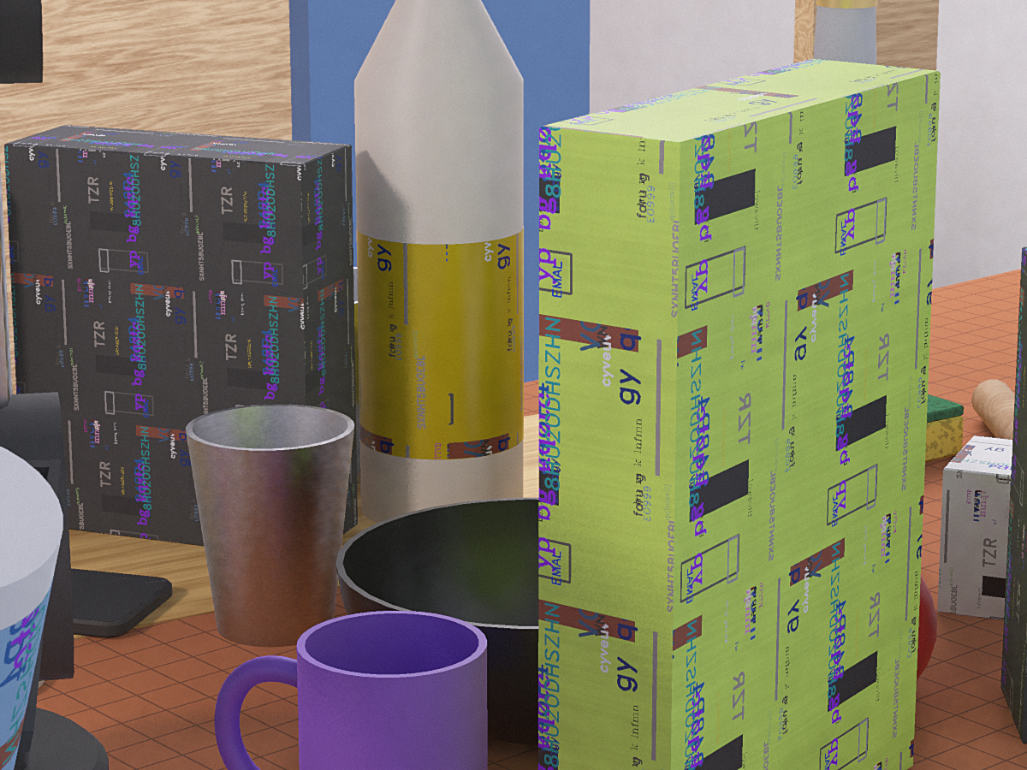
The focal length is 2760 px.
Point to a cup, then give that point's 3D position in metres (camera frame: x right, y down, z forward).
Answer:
(271,516), at (-0.111, 0.060, 1.265)

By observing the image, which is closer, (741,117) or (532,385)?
(741,117)

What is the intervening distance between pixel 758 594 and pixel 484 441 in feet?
1.456

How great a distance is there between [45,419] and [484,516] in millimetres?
299

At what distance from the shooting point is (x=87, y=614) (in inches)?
51.44

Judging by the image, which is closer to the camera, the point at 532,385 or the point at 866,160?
the point at 866,160

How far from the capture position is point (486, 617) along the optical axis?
4.152 feet

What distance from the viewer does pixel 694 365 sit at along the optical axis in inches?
37.54

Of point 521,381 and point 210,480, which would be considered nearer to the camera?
point 210,480

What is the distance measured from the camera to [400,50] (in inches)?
55.18

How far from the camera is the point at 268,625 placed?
1.286 meters

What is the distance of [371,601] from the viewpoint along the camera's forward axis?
1144 millimetres

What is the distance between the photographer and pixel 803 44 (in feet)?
11.179

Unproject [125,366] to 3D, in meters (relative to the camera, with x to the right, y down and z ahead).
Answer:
(-0.200, -0.009, 1.420)

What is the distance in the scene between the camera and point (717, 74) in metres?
5.484

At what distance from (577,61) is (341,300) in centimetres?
174.8

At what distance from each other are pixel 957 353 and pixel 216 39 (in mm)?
3426

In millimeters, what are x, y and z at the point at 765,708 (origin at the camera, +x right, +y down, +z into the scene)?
(95, 122, 1036)
